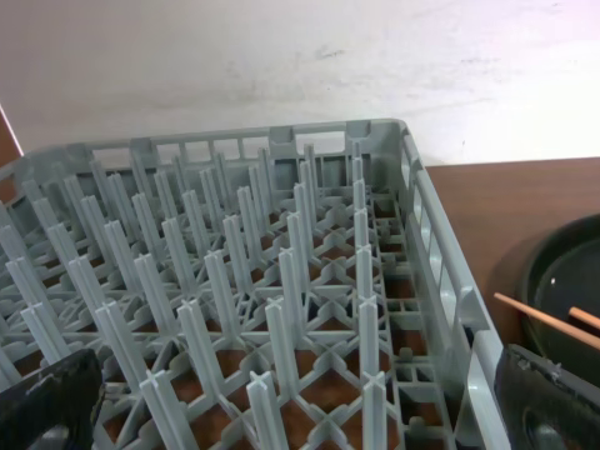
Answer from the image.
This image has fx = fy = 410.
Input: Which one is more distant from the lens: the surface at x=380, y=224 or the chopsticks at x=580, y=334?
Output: the surface at x=380, y=224
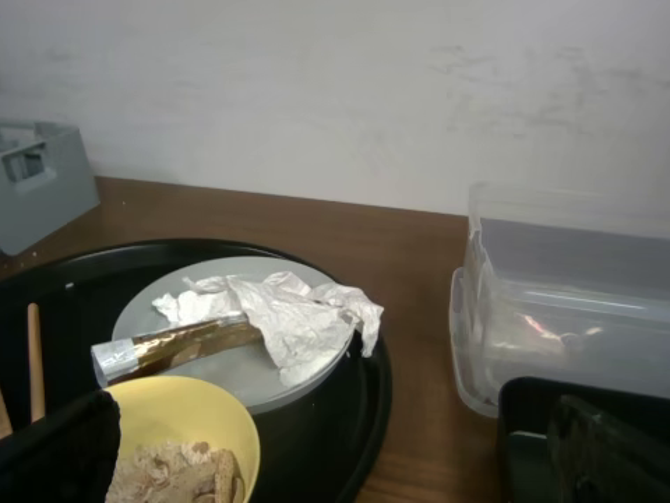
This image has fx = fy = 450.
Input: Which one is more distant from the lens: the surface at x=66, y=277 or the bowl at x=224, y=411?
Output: the surface at x=66, y=277
